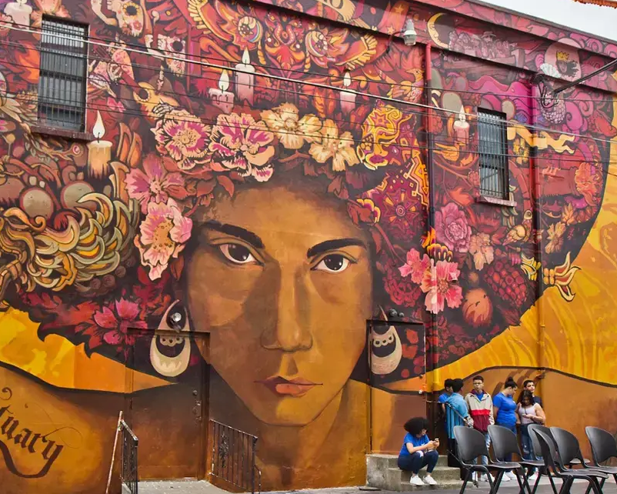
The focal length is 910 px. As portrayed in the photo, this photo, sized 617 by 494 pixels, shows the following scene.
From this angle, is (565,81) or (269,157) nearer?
(269,157)

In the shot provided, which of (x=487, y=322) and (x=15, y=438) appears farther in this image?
(x=487, y=322)

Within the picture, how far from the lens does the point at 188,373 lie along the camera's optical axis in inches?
541

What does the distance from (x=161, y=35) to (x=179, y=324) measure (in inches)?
177

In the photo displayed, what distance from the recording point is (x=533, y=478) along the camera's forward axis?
47.0 feet

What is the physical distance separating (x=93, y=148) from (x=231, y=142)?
2.35 meters

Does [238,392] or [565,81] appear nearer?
[238,392]

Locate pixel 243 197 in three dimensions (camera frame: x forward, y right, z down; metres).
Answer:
(14.53, -1.05, -0.80)

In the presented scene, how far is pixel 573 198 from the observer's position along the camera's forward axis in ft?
61.5

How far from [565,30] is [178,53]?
8.95 meters

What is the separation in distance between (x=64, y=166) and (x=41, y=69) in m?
1.50

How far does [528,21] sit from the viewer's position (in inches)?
731

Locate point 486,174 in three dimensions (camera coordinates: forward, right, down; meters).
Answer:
(17.75, 3.41, -1.40)

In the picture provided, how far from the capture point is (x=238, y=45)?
584 inches

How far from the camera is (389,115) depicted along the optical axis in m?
16.4

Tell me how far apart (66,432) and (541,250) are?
1000cm

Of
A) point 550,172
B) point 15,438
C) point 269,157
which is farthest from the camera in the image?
point 550,172

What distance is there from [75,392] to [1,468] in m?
1.41

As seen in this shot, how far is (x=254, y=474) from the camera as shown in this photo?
13.6 metres

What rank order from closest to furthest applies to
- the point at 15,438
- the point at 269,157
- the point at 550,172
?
the point at 15,438 → the point at 269,157 → the point at 550,172

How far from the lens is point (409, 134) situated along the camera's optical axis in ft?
54.4

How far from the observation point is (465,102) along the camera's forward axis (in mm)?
17510

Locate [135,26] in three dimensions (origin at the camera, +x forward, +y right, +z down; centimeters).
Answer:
(1380, -267, -340)
